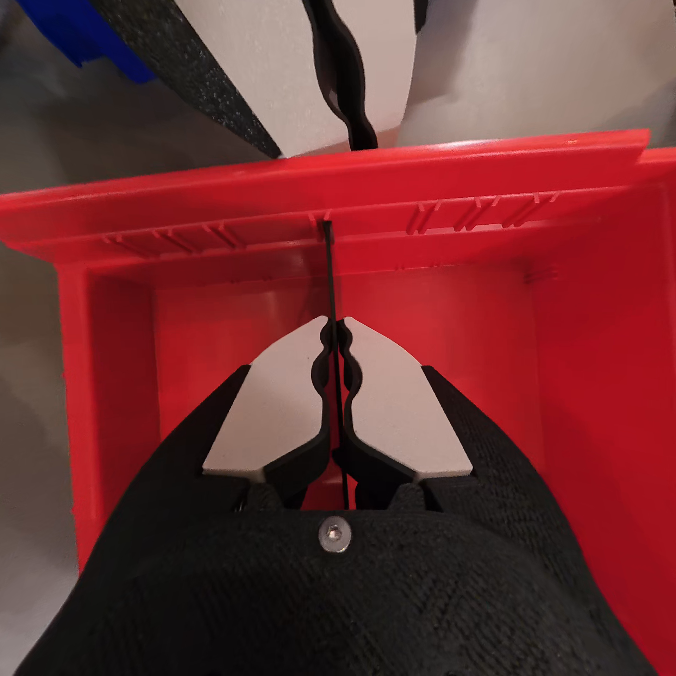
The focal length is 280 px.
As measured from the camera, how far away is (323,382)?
0.352 feet

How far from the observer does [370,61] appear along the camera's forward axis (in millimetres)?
88

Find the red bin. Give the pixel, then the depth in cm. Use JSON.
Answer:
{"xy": [110, 329], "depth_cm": 17.1}

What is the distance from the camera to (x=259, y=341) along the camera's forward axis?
0.652ft

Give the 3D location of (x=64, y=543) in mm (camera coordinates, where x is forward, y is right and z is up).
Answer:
(210, -202, -152)

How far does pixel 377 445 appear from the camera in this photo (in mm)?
70

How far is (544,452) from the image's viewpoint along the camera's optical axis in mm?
186

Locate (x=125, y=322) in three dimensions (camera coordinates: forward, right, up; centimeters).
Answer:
(18.1, -13.6, 1.0)

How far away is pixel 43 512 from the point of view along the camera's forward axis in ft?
0.691

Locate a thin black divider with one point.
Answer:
[329, 274]

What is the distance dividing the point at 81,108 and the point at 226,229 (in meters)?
0.198

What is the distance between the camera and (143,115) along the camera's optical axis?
205mm

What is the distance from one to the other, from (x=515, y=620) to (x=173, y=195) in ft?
0.463

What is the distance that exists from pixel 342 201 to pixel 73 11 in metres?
0.191

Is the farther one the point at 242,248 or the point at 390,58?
the point at 242,248

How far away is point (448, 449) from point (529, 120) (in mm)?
235

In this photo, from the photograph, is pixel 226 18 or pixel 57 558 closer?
pixel 226 18

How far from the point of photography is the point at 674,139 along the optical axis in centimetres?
18.5

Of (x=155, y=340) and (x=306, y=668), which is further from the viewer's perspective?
(x=155, y=340)
